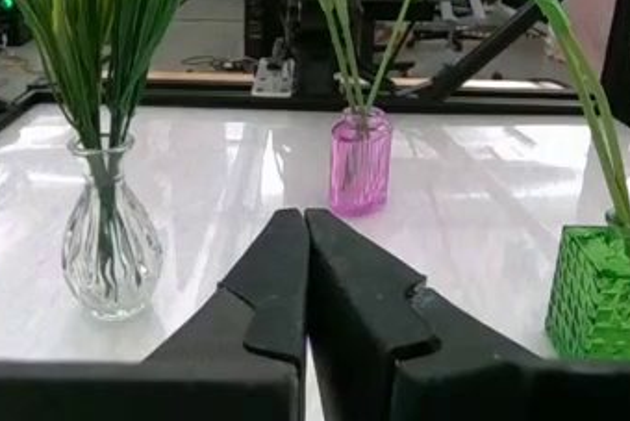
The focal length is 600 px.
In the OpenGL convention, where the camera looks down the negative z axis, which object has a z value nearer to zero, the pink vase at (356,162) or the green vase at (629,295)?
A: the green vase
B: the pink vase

A

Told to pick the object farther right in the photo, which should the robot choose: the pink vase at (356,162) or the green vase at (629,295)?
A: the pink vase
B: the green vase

B

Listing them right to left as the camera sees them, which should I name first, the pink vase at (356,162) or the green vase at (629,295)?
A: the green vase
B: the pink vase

A

